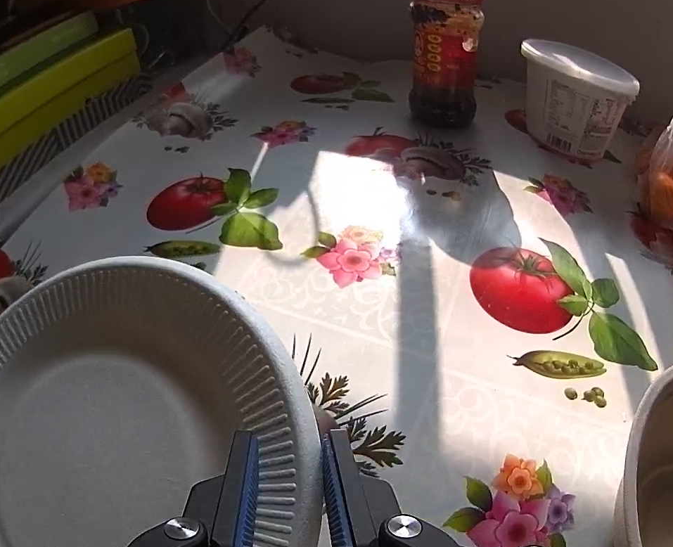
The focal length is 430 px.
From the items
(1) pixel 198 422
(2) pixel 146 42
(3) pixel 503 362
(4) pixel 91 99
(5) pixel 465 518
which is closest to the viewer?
(1) pixel 198 422

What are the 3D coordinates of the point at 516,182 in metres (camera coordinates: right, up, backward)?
(0.145, 0.076, -0.323)

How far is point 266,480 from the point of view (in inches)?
4.48

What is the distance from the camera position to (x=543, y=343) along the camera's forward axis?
21.7 centimetres

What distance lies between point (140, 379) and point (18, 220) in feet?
1.13

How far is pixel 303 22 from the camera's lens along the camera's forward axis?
21.72 inches

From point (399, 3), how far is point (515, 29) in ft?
0.50

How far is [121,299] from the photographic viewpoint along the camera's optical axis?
0.512ft

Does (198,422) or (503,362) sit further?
(503,362)

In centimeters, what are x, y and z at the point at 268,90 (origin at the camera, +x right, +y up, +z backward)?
(-7.2, 21.5, -46.9)

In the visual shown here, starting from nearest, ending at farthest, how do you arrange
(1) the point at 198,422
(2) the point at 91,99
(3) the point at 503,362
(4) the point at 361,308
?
(1) the point at 198,422, (3) the point at 503,362, (4) the point at 361,308, (2) the point at 91,99

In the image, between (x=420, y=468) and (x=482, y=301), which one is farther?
(x=482, y=301)

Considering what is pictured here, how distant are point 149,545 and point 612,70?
0.46m

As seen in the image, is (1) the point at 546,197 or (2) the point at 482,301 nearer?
(2) the point at 482,301

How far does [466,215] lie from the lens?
292 mm

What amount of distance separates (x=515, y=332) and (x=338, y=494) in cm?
16.9

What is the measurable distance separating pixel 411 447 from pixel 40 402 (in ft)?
0.53

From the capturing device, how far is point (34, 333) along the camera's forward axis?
0.499 feet

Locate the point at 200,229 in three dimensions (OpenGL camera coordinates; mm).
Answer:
(-95, 32, -294)

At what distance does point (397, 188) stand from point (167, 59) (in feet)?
1.61

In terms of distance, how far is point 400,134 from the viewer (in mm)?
378

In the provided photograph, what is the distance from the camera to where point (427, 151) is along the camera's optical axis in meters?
0.35

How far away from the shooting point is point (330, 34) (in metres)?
0.55
